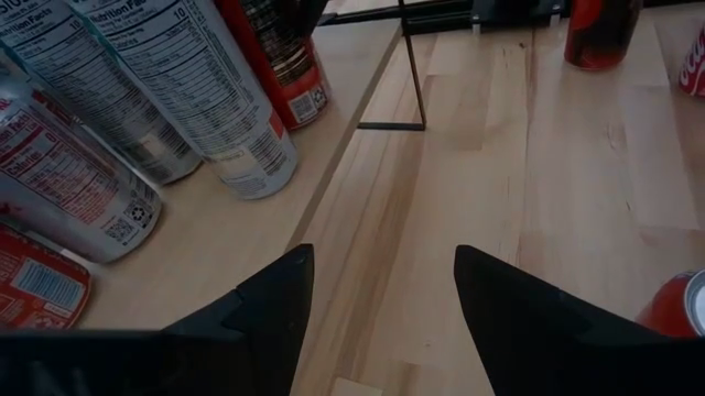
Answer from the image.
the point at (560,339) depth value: 6.1 centimetres
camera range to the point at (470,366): 27.8 centimetres
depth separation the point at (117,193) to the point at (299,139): 5.4 centimetres
